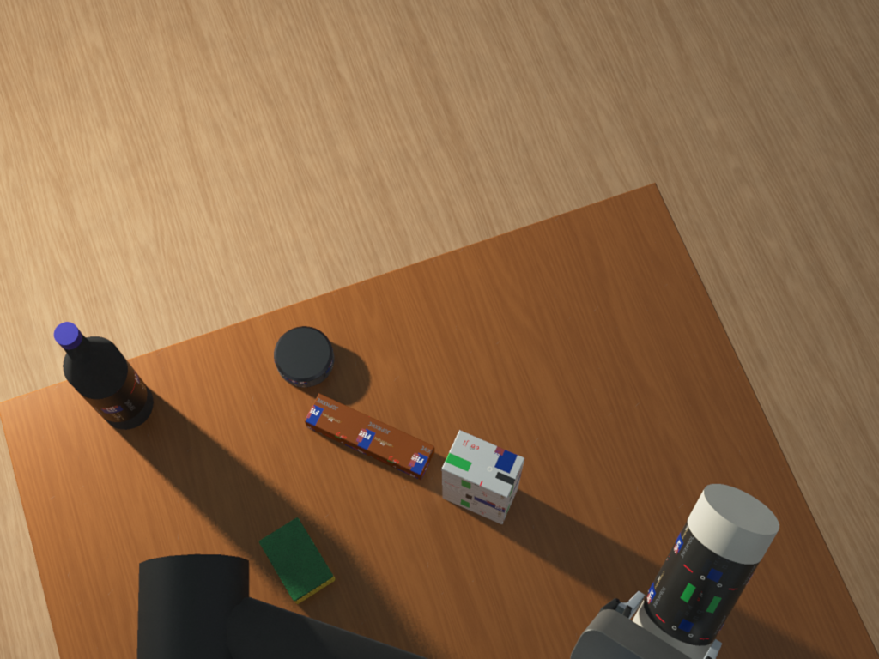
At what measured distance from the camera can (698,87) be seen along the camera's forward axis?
3.032 m

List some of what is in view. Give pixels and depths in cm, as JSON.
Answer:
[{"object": "sponge", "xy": [296, 560], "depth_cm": 166.2}]

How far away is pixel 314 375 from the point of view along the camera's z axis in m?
1.753

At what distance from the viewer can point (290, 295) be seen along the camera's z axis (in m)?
2.851

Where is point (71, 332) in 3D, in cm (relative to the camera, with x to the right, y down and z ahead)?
(-44.8, 0.4, 149.5)

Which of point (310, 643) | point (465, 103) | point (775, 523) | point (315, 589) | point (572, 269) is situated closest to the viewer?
point (310, 643)

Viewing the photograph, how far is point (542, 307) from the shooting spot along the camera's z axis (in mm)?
1823

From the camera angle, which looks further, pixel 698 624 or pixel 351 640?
pixel 698 624

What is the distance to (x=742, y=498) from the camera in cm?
134.2

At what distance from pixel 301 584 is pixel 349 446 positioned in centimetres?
20.9

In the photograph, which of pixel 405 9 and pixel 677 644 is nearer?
pixel 677 644

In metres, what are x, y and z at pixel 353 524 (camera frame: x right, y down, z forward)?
(-0.120, 0.273, 1.713)

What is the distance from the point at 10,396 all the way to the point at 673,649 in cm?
194.1

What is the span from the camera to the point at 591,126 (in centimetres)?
299.7

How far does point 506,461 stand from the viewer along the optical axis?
1.564 meters

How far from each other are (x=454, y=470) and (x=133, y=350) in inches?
56.92

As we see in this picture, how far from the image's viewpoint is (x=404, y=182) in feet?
9.675

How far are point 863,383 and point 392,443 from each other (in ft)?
4.798
